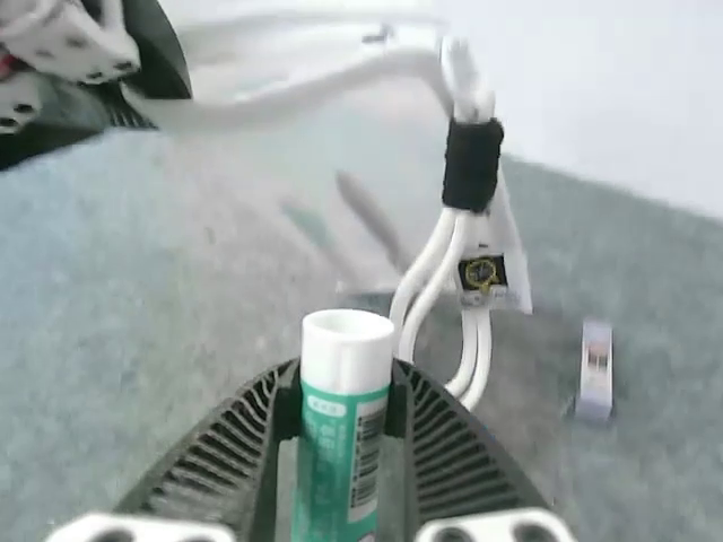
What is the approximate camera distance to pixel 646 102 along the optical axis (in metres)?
0.393

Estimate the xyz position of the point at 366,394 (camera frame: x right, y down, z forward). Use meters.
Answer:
(-0.001, 0.027, 0.113)

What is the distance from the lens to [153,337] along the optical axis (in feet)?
1.033

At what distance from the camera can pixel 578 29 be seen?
0.402 metres

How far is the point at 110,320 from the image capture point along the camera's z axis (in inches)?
12.91

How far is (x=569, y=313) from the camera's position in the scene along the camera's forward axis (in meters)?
0.305

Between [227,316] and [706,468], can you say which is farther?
[227,316]

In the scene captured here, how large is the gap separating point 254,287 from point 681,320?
0.862 ft

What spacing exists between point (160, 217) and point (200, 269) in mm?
80

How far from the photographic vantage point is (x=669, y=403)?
0.849 feet

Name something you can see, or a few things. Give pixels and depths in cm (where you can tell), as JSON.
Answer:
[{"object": "tag", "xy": [489, 271]}, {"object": "grey block", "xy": [594, 366], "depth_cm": 26.8}, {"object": "pouch", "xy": [306, 84]}, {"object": "green-and-white glue stick", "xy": [339, 418], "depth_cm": 11.2}]

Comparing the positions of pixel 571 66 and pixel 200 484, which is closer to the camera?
pixel 200 484

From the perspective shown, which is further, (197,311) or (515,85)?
(515,85)

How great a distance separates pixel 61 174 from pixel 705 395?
1.692 feet

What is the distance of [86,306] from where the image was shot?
338mm

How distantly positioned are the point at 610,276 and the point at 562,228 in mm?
54

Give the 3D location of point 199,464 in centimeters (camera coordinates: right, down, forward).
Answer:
(-3.0, 3.3, 8.8)

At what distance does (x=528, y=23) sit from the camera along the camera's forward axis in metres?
0.429
